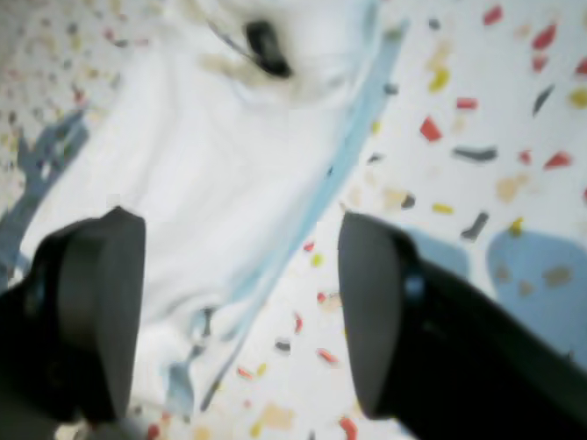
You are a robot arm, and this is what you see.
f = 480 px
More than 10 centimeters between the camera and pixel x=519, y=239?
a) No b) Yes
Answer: b
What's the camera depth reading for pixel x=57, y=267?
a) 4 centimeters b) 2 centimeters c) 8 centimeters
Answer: c
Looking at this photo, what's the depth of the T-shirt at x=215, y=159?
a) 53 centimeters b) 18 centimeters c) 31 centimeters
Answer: c
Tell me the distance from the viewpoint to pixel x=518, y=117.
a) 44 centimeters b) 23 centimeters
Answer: b
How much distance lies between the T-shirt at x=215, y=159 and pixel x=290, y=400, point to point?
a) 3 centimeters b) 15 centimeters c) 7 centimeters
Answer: b
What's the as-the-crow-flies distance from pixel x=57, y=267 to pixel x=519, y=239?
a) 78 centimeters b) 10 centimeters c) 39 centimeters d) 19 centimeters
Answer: d
